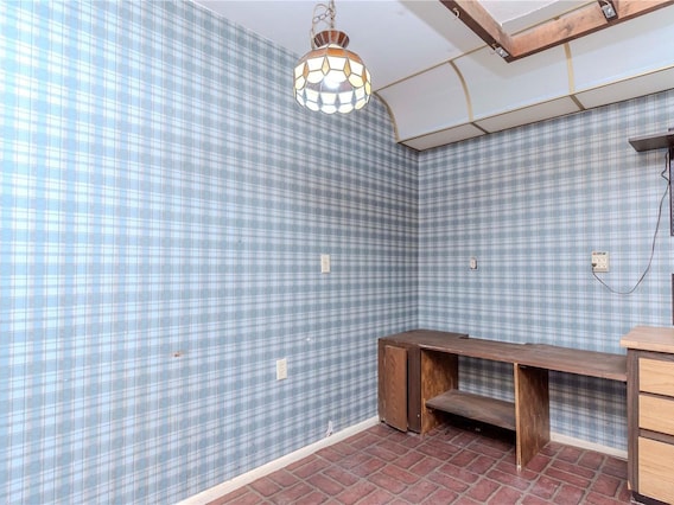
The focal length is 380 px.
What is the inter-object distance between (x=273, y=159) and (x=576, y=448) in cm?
282

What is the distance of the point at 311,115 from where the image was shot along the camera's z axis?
2.67 m

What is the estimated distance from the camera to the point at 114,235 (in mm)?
1818

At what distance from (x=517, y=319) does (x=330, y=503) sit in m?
1.88

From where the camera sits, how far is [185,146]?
2.07 metres

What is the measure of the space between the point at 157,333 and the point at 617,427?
2.88m

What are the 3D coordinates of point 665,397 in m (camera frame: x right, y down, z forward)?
(1.61, 0.72, 1.83)

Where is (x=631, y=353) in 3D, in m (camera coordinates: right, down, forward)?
(1.52, 0.52, 1.92)

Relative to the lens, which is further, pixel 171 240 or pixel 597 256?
pixel 597 256

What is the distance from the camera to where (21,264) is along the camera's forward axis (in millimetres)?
1587

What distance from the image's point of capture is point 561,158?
2.74 metres

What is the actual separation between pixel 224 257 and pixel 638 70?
8.58ft

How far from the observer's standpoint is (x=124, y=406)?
6.00 feet

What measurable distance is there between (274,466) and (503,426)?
1.49 meters

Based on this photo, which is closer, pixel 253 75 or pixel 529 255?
pixel 253 75

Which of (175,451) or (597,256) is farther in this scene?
(597,256)

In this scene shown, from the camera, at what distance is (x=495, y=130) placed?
120 inches

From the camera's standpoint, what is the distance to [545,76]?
2444 millimetres

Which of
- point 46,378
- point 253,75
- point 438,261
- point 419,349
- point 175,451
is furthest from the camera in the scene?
point 438,261

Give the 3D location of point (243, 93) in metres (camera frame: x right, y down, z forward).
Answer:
(-0.55, -0.95, 2.31)

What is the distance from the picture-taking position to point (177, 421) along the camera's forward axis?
2.00 metres

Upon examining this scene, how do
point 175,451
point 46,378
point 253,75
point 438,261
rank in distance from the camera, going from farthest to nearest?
point 438,261, point 253,75, point 175,451, point 46,378

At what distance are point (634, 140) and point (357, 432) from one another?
2.65 m
